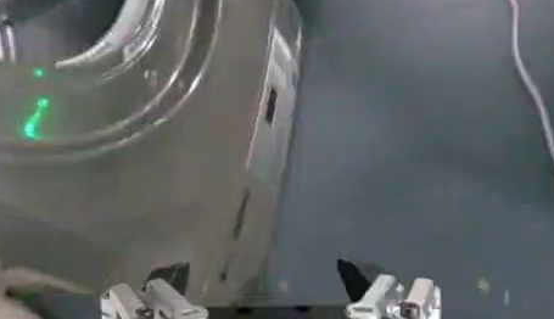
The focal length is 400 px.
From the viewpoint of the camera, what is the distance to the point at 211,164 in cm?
46.9

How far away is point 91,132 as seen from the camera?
0.355 metres

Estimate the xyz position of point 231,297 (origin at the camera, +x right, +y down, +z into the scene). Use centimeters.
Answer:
(-5.7, 17.5, 49.7)

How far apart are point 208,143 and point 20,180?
0.205 meters

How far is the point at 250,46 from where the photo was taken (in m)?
0.524

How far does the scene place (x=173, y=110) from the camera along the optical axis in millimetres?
423

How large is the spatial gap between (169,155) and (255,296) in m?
0.240

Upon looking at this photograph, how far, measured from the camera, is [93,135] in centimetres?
35.5

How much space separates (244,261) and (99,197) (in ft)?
0.726

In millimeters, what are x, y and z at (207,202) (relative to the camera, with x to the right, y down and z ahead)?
(-82, 51, 466)

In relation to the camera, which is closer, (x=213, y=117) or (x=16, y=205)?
(x=16, y=205)

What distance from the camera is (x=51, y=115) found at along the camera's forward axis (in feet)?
1.078

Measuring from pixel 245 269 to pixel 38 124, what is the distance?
307 millimetres

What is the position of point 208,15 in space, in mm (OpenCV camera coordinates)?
(-77, -162, 454)

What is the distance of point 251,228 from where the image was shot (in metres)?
0.530

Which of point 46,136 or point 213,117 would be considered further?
point 213,117

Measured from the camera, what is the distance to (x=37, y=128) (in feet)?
1.046

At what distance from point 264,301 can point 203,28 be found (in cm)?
35.0

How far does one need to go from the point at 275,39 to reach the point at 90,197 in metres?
0.348

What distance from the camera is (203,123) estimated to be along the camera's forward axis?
1.502ft
